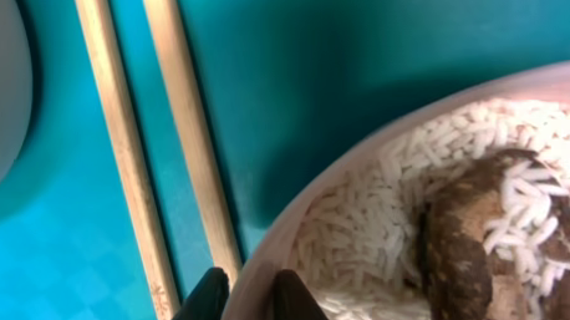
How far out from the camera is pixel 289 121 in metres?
0.102

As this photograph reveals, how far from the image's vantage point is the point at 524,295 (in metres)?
0.081

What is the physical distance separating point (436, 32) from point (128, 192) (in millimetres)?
88

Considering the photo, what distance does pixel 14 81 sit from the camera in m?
0.098

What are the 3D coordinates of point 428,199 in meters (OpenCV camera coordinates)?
(0.032, 0.009, 0.093)

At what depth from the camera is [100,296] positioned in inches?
5.08

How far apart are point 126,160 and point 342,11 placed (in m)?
0.068

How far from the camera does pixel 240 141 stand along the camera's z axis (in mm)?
106

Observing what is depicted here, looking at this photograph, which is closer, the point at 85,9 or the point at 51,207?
the point at 85,9

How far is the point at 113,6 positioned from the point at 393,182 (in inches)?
3.21

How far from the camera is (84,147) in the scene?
0.112 metres

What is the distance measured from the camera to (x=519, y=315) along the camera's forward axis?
0.264 feet

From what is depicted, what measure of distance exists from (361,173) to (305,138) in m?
0.017

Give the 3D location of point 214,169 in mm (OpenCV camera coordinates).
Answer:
(-19, 3, 107)

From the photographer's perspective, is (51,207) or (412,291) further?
(51,207)

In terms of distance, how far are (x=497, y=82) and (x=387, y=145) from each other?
1.04 inches

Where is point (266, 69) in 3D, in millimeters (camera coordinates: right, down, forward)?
(-5, -22, 99)

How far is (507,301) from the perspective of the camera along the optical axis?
0.081m

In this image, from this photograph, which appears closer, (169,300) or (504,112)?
(504,112)

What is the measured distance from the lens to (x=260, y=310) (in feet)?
0.287

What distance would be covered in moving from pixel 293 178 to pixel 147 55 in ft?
0.163
